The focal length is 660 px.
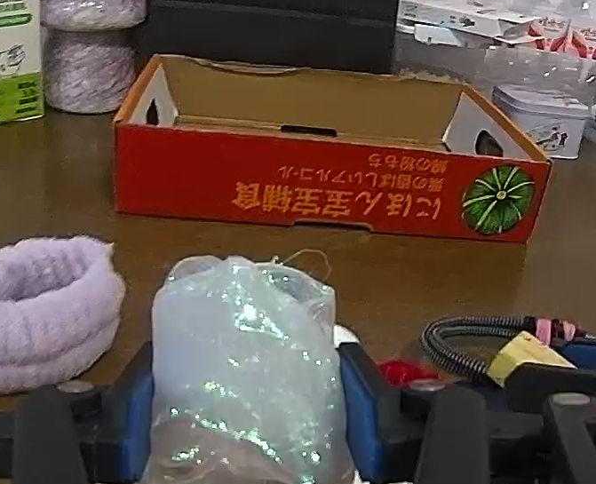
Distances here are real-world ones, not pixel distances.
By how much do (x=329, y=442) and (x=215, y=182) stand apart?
0.36 meters

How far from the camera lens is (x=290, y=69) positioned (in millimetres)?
657

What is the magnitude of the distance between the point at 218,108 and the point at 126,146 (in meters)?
0.23

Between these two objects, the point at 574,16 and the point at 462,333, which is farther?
the point at 574,16

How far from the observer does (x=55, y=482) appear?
0.07 meters

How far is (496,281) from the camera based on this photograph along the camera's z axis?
456 mm

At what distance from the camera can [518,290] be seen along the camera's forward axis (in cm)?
44.7

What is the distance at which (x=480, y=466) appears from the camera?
8.1cm

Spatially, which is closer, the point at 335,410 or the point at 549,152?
the point at 335,410

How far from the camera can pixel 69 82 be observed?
0.65 metres

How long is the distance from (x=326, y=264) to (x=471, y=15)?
35.3 cm

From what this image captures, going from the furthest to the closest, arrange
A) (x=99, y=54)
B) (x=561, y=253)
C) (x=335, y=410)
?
1. (x=99, y=54)
2. (x=561, y=253)
3. (x=335, y=410)

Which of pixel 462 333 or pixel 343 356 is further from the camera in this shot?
pixel 462 333

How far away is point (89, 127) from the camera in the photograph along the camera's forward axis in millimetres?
637

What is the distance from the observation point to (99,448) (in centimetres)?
9.7

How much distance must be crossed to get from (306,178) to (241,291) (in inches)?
13.42

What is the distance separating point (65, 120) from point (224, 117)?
0.17 m

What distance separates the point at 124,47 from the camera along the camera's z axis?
66.0cm

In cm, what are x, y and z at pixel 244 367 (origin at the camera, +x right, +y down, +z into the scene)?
(-1.0, 2.4, 12.7)

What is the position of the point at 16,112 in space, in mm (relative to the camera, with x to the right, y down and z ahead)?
(-287, -130, 624)

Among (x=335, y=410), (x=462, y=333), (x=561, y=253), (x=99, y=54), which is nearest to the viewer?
(x=335, y=410)

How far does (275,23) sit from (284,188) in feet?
0.83

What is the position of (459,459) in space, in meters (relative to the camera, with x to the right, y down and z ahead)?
(0.022, 0.029, 0.083)
